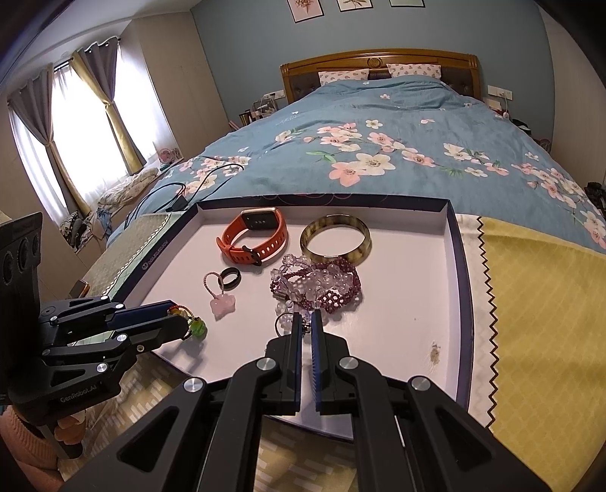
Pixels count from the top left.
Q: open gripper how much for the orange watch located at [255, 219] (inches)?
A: Roughly 2.6 in.
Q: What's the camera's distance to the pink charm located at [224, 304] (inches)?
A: Roughly 7.1 in.
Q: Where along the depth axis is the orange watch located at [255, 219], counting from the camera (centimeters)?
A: Roughly 23.8 cm.
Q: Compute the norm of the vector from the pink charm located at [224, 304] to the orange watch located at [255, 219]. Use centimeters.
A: Roughly 9.9 cm.
